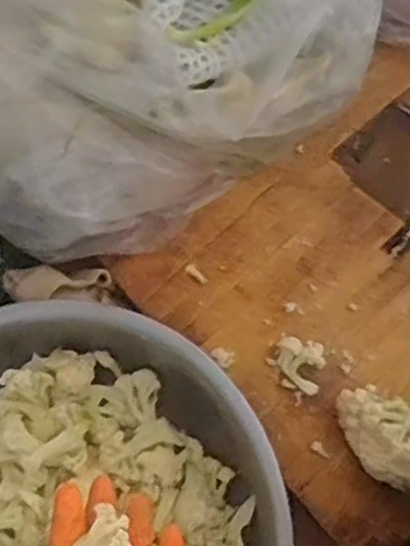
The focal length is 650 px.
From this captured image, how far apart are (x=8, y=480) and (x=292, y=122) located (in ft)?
1.322

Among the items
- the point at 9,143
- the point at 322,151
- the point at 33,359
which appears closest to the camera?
the point at 9,143

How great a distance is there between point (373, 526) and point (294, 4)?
0.448 metres

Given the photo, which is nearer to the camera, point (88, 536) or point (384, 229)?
point (88, 536)

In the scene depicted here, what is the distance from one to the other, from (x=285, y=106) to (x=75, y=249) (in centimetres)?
23.6

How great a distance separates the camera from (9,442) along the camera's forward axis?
547 millimetres

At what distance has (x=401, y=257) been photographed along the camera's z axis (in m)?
0.640

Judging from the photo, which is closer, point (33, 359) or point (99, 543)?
point (99, 543)

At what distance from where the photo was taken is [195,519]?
22.34 inches

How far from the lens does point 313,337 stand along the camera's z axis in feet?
2.004

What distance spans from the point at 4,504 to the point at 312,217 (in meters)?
0.379

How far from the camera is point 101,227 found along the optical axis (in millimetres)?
564

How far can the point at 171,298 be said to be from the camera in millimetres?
612

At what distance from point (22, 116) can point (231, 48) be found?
0.622 ft

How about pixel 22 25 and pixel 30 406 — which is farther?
pixel 30 406

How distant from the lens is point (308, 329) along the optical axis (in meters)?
0.612

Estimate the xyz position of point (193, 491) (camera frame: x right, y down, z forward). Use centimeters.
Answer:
(-1.2, 19.2, 60.2)

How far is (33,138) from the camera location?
527mm

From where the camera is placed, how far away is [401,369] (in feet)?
1.990

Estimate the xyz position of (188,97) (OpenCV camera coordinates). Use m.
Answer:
(-0.013, -0.137, 0.500)

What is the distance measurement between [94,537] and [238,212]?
1.104ft

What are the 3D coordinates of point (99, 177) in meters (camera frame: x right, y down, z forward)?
(-0.086, -0.078, 0.526)

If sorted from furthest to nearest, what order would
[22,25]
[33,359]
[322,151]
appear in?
[322,151]
[33,359]
[22,25]
